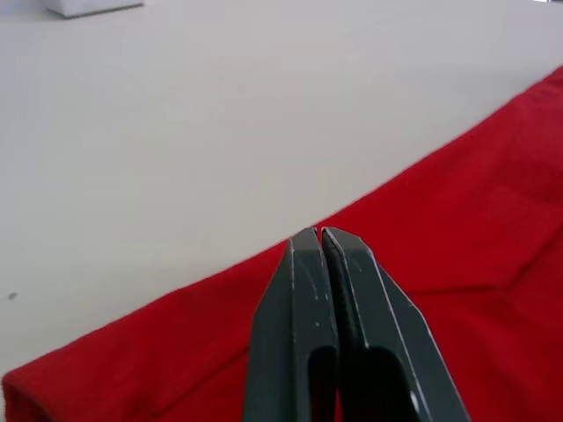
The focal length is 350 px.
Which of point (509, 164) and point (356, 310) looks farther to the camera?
point (509, 164)

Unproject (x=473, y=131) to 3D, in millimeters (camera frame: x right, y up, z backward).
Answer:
(116, 48, -208)

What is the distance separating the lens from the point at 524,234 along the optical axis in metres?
0.146

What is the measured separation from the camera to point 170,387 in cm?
9.1

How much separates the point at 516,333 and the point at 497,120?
0.155m

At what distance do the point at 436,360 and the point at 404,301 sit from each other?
0.012 meters

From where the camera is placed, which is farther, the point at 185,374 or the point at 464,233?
the point at 464,233

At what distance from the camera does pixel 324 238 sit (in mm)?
88

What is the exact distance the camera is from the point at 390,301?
64 mm

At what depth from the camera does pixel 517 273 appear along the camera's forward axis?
0.425ft

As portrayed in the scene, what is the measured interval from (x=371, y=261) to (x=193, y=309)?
6.0cm

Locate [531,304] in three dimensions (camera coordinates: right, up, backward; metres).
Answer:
(0.087, -0.033, -0.119)

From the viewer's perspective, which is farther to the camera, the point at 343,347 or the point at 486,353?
the point at 486,353

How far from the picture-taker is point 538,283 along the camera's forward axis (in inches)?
4.97

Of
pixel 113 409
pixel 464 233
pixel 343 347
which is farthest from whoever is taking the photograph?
pixel 464 233

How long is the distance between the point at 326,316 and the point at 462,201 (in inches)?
5.14

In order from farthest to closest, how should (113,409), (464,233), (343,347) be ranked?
(464,233), (113,409), (343,347)

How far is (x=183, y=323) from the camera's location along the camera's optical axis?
0.102m

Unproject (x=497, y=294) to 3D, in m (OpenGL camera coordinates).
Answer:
(0.077, -0.030, -0.122)

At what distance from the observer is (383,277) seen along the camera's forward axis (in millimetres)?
69

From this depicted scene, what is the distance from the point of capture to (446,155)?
0.619 feet

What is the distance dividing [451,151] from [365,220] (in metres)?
0.079
